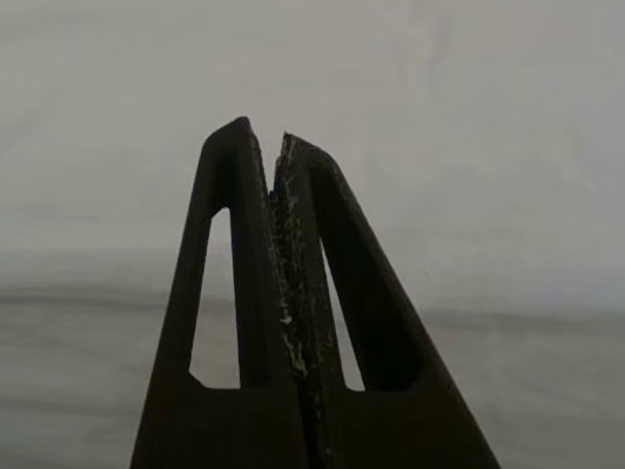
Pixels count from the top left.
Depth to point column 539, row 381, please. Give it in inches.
Somewhere near 12.0 in.
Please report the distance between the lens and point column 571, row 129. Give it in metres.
That's 0.296 m.
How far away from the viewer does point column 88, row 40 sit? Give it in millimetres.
Estimated at 282 mm.
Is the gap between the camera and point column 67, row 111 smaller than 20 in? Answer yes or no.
yes
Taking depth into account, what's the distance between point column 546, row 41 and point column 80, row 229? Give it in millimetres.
Just about 198 mm.
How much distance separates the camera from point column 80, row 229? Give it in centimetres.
26.0 cm from the camera.
